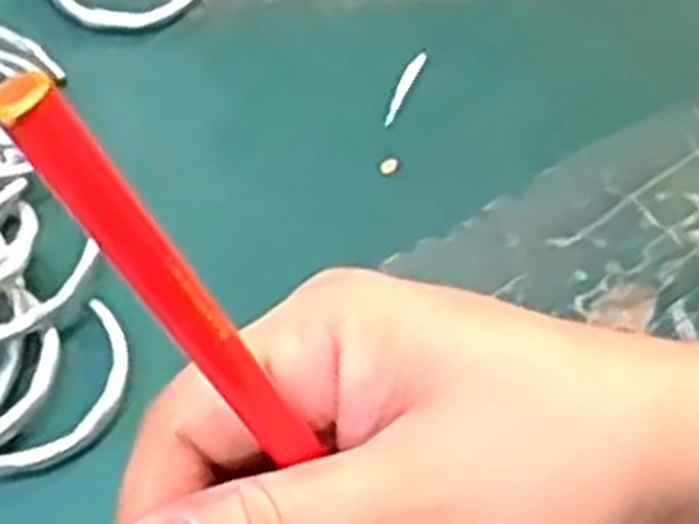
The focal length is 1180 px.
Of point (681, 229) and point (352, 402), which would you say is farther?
point (681, 229)

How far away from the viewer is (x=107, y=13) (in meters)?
0.382

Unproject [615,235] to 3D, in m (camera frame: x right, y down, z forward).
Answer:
(0.079, -0.008, 0.345)

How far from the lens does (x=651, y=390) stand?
0.726ft

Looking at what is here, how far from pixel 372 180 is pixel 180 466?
155mm

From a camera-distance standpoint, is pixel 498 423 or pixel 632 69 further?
pixel 632 69

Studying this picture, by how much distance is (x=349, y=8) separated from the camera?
0.388m

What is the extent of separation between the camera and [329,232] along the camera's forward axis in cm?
35.0

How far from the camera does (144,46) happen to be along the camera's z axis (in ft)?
1.244

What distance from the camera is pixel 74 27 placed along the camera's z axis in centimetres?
38.2

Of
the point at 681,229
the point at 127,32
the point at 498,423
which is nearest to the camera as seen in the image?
the point at 498,423

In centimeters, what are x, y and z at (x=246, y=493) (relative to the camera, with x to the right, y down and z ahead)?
(-1.8, 4.0, 21.0)

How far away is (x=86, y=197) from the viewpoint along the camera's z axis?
16.7 centimetres

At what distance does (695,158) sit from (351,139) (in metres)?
0.107

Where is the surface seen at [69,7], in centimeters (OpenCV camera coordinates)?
(-9.0, -8.2, 38.2)

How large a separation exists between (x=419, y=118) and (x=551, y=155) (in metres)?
0.043

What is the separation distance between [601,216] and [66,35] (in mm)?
179

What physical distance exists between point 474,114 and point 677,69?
0.071 m

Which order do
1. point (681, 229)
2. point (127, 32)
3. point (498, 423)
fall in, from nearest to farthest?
point (498, 423) → point (681, 229) → point (127, 32)

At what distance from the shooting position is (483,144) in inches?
14.33

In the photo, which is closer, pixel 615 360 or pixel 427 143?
pixel 615 360

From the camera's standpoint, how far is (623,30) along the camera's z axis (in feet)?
1.269

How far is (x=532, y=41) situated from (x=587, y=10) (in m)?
0.023
